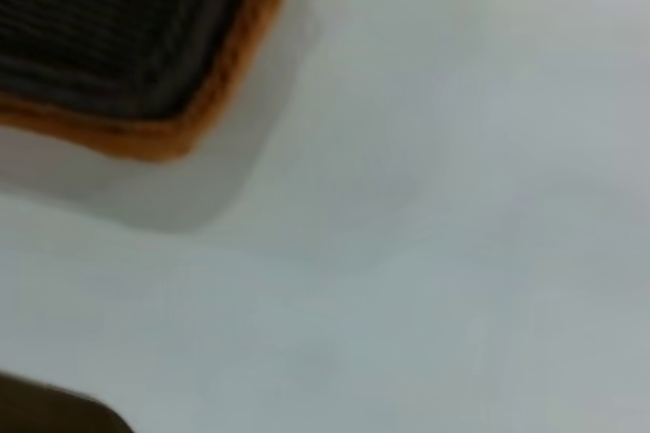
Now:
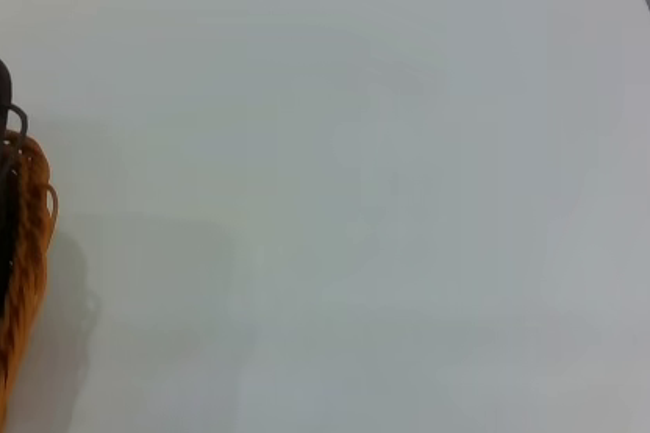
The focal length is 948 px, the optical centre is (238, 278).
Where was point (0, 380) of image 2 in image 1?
[214, 96]
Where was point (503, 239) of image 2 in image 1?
out of view
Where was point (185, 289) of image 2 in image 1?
[413, 37]
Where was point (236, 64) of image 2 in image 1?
out of view
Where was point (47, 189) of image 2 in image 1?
out of view
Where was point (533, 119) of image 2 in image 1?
out of view
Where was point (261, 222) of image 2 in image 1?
out of view
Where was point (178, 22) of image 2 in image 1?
out of view
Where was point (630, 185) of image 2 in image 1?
out of view
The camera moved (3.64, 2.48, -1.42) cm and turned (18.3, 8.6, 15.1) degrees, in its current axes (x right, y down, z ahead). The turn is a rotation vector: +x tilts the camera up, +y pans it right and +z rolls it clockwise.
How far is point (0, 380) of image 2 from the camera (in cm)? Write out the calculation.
In image 1: (214, 96)
Lens distortion: small
Without the rotation = (214, 96) rotated by (-18.3, -8.6, -15.1) degrees = (64, 430)
Parallax in x = 64 − 0 = 64 px
Pixels from centre = 64 − 238 = -174 px
Depth = (focal length × move right − pixels from centre × move ahead) ÷ parallax = (948 × 3.64 − (-174) × (-1.42)) ÷ 64 = (3450.72 − 247.08) ÷ 64 = 3203.64 ÷ 64 = 50.1 cm
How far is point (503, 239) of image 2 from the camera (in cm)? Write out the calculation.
In image 1: out of view, so can't triangulate
Depth ≈ 65.8 cm
